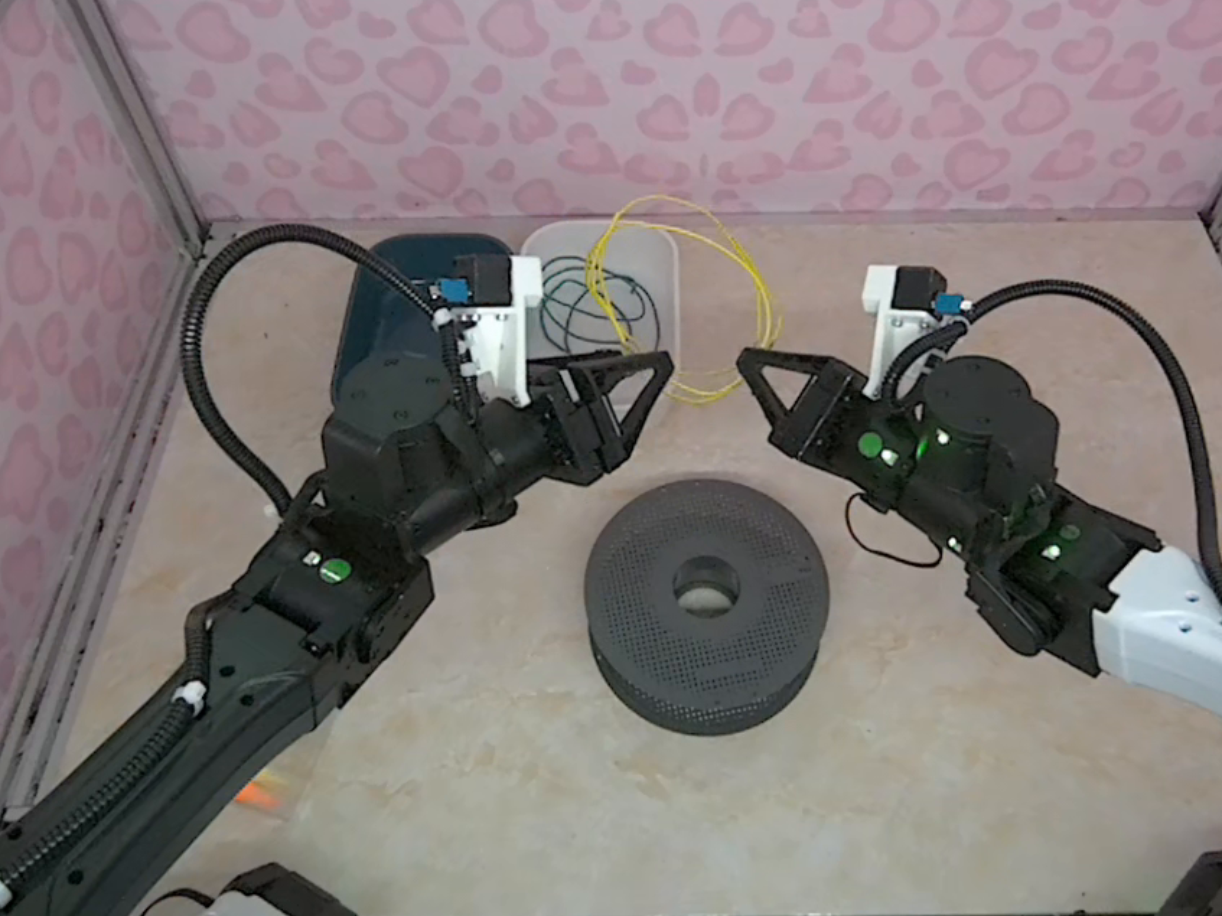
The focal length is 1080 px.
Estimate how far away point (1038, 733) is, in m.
0.868
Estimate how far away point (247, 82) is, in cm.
111.5
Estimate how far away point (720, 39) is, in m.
1.090
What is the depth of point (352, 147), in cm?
118.4
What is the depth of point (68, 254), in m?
1.032
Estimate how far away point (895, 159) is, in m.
1.208
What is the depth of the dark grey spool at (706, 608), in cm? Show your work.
Edges: (582, 608), (831, 608)
Actual size: about 20.1 cm
Size in pixels = 831 - 582 = 249 px
Depth = focal length * actual size / size in pixels = 1080 * 20.1 / 249 = 87.2 cm
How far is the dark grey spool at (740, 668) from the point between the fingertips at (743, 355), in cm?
25.6
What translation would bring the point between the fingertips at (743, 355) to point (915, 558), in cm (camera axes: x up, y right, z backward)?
-12.7, 10.3, 7.0
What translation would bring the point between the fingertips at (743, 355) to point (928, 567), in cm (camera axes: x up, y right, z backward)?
-13.2, 11.1, 7.2
